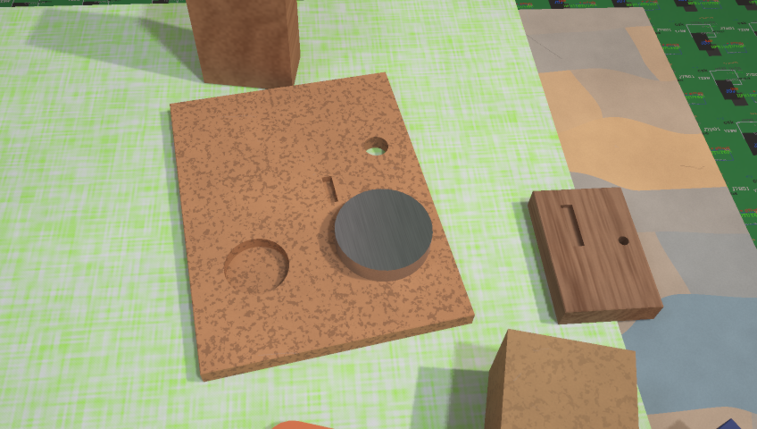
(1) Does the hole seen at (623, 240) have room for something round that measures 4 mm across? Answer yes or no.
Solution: Yes
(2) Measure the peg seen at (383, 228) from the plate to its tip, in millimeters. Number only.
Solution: 12
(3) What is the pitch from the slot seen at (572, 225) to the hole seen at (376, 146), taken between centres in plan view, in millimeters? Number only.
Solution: 124
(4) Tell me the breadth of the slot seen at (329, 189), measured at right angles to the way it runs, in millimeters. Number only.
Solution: 6
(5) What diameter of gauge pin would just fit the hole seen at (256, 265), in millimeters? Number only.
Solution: 35
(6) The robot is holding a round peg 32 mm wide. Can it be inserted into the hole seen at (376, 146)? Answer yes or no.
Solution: No
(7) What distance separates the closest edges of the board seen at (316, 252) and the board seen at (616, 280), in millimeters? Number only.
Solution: 46
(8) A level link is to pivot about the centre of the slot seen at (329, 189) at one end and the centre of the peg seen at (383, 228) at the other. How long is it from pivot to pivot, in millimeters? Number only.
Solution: 46
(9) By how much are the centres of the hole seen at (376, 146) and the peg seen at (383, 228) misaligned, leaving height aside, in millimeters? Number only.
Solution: 68
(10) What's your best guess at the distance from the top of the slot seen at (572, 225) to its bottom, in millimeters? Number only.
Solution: 3
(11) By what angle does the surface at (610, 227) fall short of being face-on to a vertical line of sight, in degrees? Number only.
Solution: 0
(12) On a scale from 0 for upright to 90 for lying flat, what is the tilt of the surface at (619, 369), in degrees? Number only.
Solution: 90
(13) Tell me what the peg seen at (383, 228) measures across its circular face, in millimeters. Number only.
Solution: 53
